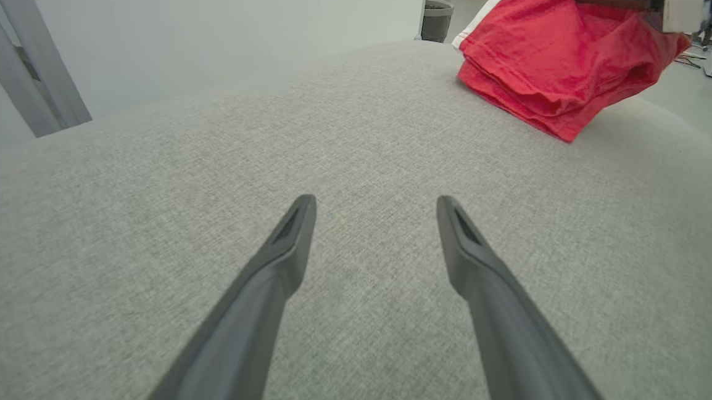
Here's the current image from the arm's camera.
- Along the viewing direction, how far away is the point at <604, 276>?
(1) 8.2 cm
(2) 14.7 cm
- (2)
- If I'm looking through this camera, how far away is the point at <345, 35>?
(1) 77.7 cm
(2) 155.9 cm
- (1)
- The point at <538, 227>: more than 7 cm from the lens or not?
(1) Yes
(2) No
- (1)
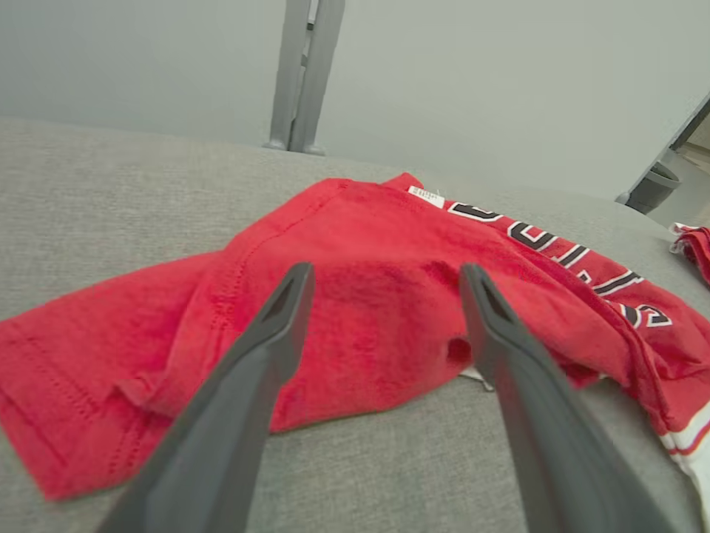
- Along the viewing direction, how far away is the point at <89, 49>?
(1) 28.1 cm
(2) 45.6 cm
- (2)
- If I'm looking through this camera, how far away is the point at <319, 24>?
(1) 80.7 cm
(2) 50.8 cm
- (2)
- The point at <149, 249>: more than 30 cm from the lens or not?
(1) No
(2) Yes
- (1)
